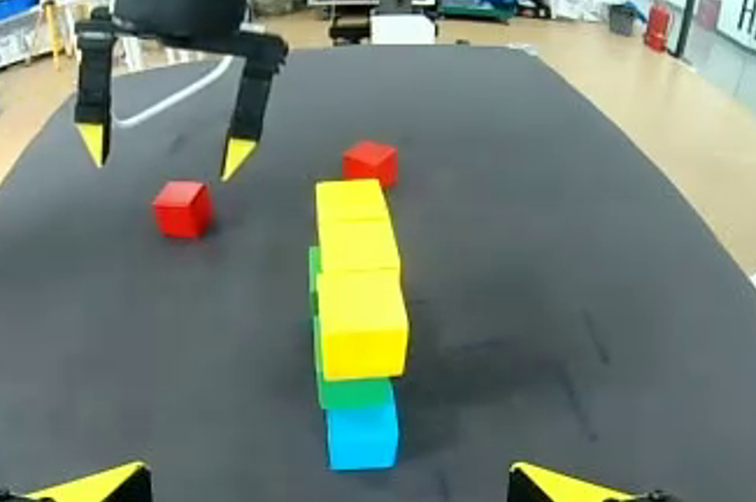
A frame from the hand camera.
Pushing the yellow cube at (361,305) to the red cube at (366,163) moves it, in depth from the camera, farther
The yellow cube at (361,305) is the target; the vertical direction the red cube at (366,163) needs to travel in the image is down.
